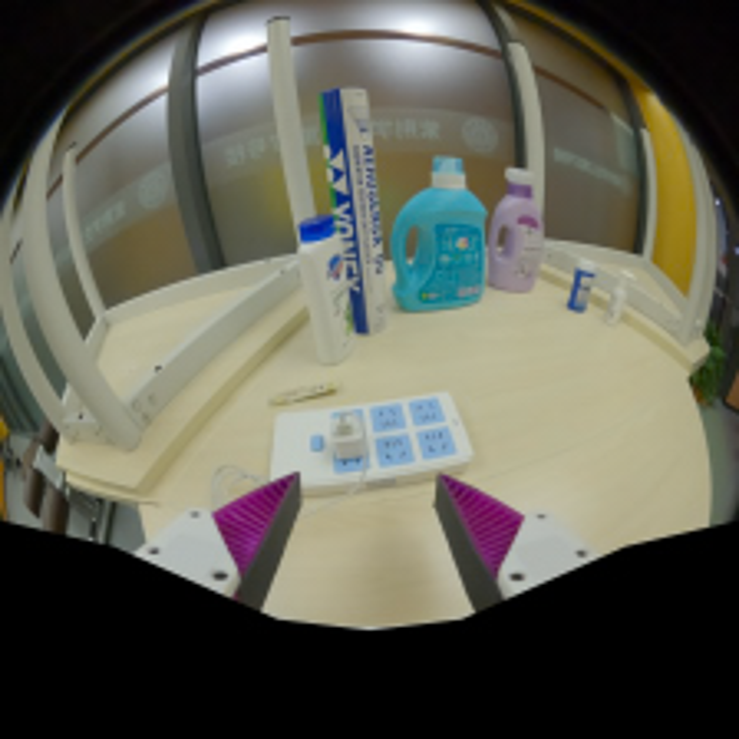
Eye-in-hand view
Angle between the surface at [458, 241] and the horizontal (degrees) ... 86
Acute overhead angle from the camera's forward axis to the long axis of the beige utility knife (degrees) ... 83
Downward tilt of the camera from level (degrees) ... 41
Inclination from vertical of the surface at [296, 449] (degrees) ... 88
